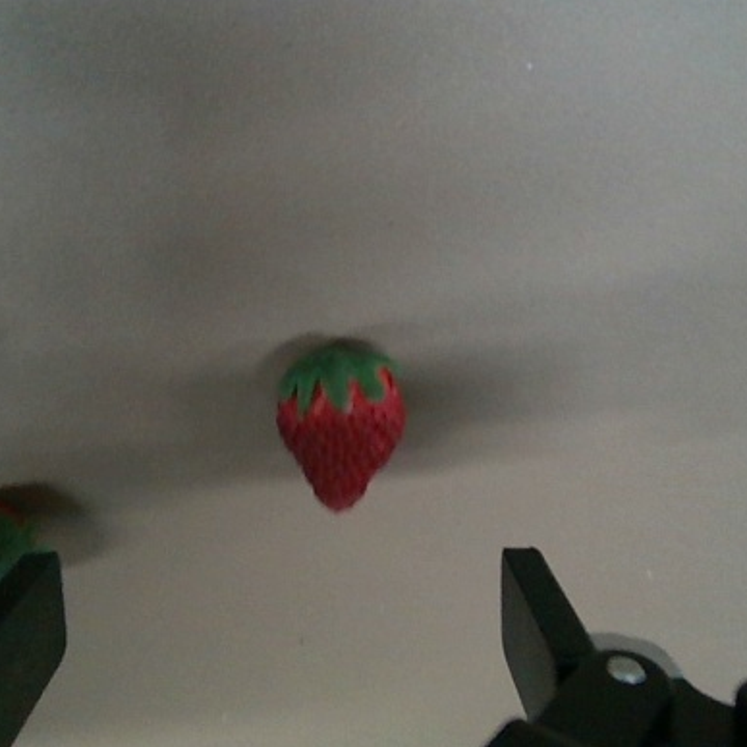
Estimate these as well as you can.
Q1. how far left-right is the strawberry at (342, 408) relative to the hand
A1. 1.3 cm to the right

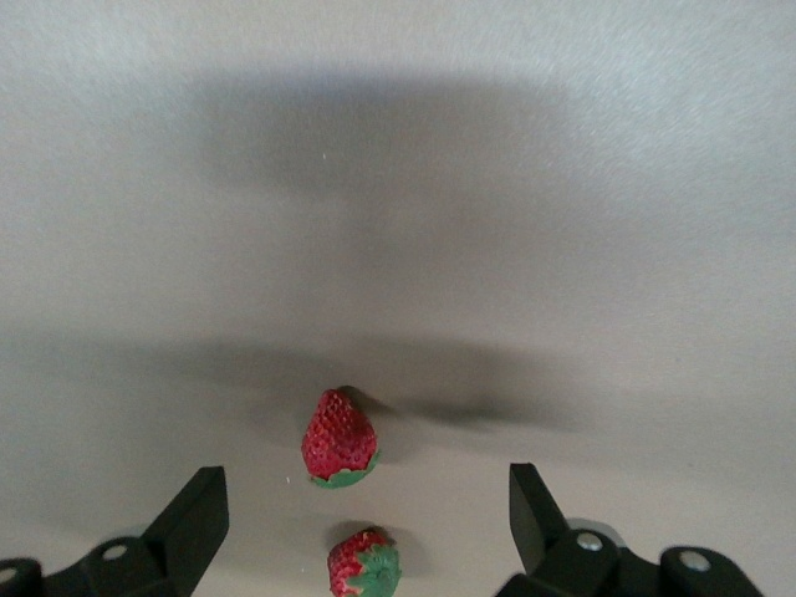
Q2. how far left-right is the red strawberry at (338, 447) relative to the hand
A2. 1.3 cm to the left

